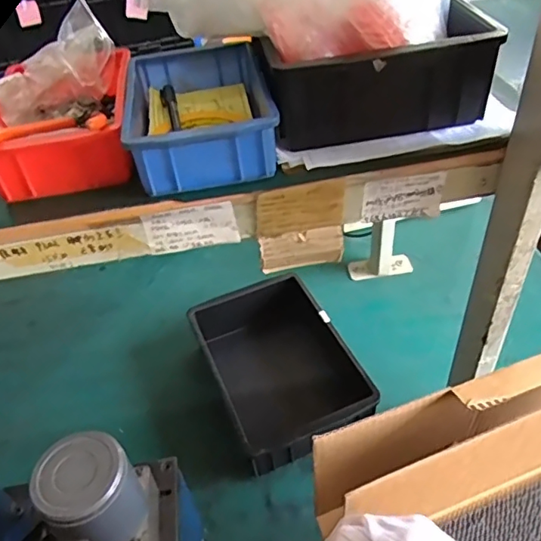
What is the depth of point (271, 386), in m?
0.78
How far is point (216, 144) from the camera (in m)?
0.49
